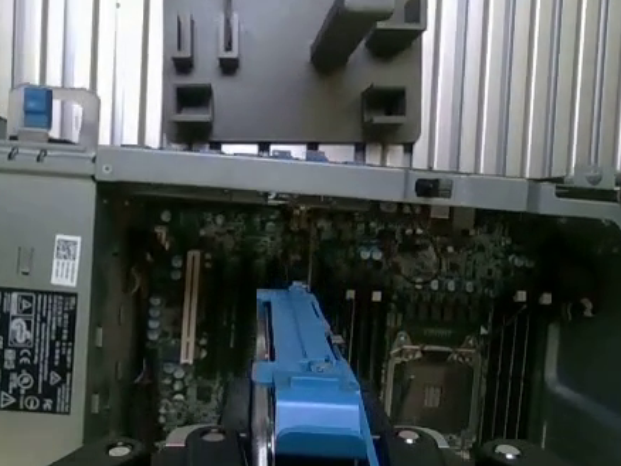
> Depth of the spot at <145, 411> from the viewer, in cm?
around 42.3 centimeters
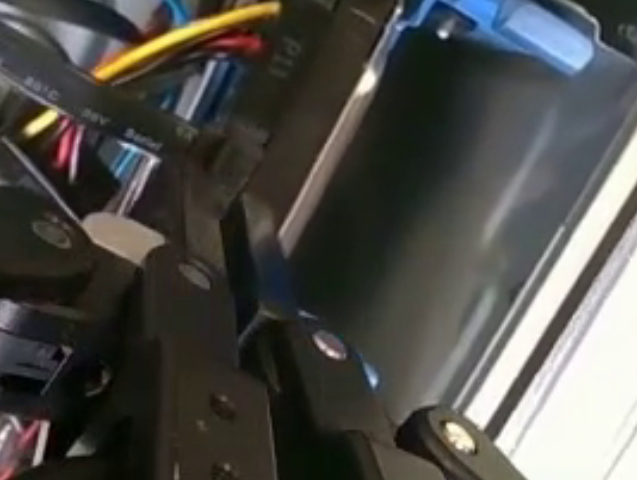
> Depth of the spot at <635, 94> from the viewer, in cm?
around 17.6 centimeters
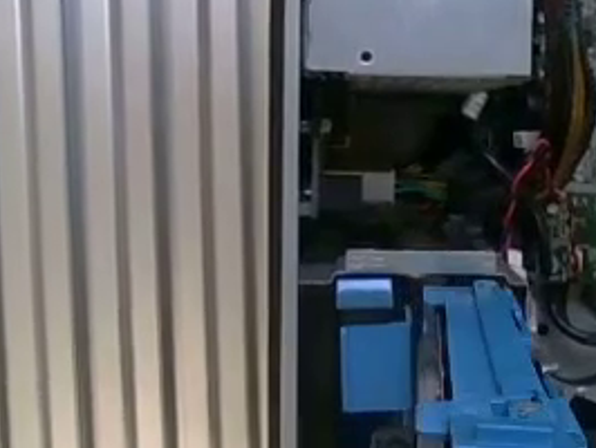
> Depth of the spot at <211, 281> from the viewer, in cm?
around 42.1 centimeters
